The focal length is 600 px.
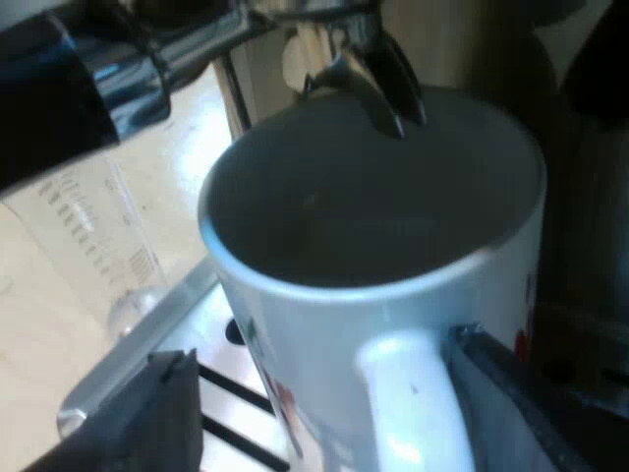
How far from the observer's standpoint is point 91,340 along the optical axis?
1.073ft

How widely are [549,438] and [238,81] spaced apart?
18.0 cm

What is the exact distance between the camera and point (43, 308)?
0.351 meters

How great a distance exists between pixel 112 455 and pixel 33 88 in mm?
63

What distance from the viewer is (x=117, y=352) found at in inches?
9.74

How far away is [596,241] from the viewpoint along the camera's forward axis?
0.189 m

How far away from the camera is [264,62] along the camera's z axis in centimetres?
21.5

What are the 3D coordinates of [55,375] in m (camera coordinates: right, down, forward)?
(-0.138, 0.066, 0.313)

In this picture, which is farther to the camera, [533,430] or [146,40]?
[146,40]

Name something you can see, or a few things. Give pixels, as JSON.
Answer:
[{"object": "clear measuring glass", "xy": [98, 236]}]

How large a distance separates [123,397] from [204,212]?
56 millimetres

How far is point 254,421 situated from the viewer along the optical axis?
0.210 m

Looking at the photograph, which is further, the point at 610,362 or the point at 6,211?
the point at 6,211

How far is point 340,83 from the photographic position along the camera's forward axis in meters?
0.136

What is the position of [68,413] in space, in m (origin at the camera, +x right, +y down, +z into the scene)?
(-0.093, 0.061, 0.221)

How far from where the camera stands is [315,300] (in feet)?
0.391

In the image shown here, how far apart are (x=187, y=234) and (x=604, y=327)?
0.252 m

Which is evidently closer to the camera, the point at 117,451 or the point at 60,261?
the point at 117,451
